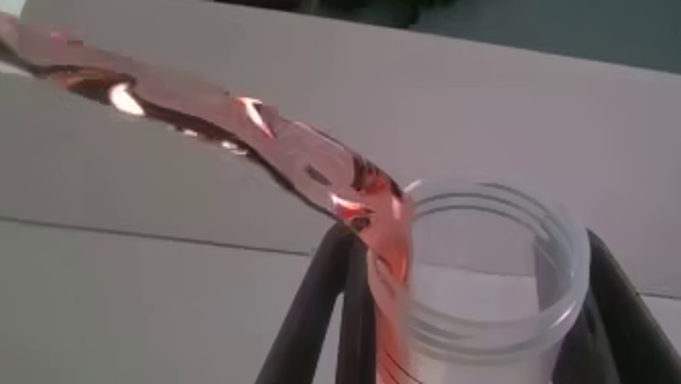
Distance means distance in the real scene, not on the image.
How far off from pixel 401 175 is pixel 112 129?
49.1 cm

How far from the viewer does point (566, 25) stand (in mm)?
3777

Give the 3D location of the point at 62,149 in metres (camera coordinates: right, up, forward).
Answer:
(-0.458, 0.067, 1.157)

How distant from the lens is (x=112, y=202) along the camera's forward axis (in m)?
1.164

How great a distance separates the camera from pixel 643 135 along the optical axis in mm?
1176

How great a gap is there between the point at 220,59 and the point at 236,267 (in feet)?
1.136

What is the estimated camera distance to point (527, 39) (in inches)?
145.63

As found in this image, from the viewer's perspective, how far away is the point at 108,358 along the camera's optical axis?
1.044 m

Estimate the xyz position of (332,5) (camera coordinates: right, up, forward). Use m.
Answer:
(-0.029, 0.992, 3.694)

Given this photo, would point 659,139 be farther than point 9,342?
Yes

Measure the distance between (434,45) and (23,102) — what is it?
685 mm

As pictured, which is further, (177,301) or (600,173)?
(600,173)

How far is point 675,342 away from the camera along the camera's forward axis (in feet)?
3.911

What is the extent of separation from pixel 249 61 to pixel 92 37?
0.830 feet

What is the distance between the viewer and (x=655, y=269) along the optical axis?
1231 mm

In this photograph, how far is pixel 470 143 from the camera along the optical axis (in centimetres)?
117.0

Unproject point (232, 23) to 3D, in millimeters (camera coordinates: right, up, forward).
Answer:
(-173, 274, 1147)

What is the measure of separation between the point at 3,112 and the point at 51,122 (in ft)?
0.253

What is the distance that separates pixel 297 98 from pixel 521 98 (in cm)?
38.9

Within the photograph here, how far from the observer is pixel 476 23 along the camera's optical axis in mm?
3712

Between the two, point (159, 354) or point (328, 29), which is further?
point (328, 29)
